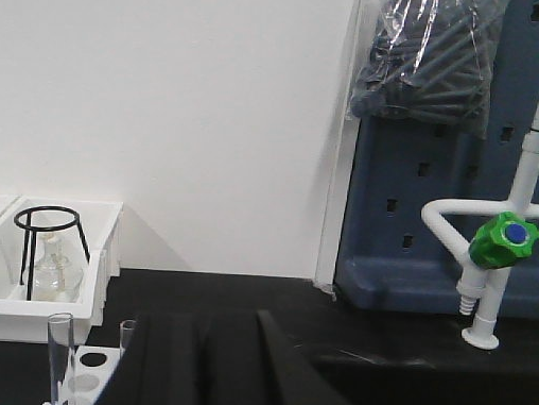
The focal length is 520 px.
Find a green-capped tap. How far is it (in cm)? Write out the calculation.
Pixel: (503, 242)
Edges: (491, 268), (517, 216)
Apparent size = √((517 − 491)² + (268 − 216)²) = 58 px
True size ≈ 5.2 cm
Depth = focal length × true size ÷ apparent size = 520 × 5.2 ÷ 58 = 46.6 cm
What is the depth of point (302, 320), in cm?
73.4
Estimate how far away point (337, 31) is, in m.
0.724
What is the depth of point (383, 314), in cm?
75.5
